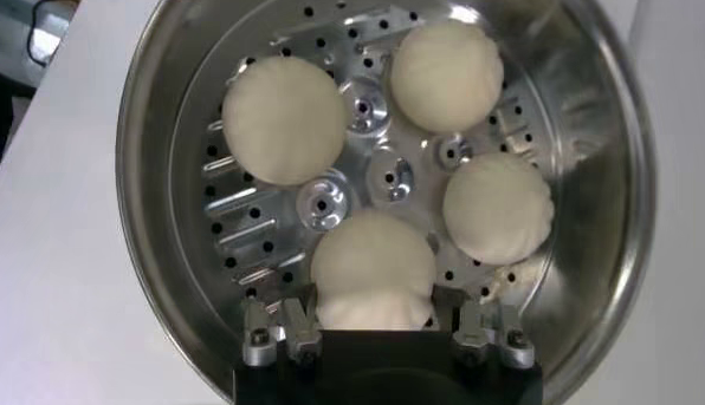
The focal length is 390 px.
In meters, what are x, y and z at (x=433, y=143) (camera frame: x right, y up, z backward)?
(0.056, 0.041, -0.269)

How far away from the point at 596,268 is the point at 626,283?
0.02m

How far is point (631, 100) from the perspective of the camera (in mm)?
225

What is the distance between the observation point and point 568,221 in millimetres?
266

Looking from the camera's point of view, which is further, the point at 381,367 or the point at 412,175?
the point at 412,175

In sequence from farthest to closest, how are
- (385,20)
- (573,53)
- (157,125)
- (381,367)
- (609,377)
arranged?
(609,377) → (385,20) → (573,53) → (157,125) → (381,367)

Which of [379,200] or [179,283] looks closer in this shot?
[179,283]

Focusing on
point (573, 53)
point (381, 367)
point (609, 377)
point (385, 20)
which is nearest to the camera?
point (381, 367)

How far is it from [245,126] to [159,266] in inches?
3.40

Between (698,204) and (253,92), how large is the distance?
0.56m

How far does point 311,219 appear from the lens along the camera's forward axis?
0.839 feet

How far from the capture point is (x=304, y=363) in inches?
5.77

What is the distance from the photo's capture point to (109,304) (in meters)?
0.35

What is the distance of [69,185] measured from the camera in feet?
1.17

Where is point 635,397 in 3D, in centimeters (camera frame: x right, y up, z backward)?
(35.3, -24.3, -47.4)

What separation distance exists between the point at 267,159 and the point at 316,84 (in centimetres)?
5.2

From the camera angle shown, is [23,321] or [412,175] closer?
[412,175]

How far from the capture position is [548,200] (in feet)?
0.78

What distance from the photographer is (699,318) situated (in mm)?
504

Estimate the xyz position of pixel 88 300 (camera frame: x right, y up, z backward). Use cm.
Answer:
(-24.0, -8.9, -35.1)

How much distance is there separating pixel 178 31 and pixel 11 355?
1.090 feet

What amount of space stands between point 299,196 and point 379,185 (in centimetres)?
5.4

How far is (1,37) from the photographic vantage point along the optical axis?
0.82 metres
